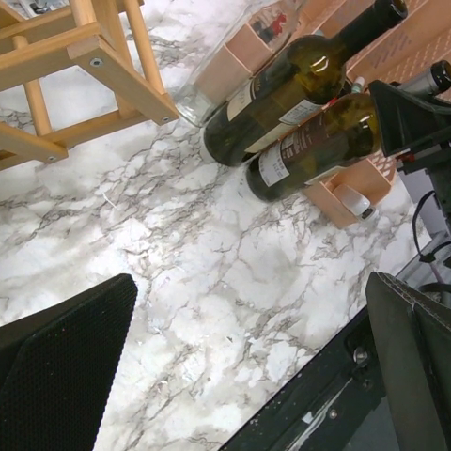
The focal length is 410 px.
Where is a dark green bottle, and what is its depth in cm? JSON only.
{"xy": [336, 138], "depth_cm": 45.2}
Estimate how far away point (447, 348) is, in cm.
8.6
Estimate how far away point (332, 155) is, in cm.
46.7
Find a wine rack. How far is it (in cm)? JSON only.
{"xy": [62, 39], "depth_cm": 22.7}
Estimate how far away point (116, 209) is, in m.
0.45
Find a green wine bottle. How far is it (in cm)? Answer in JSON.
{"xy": [297, 84], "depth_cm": 42.0}
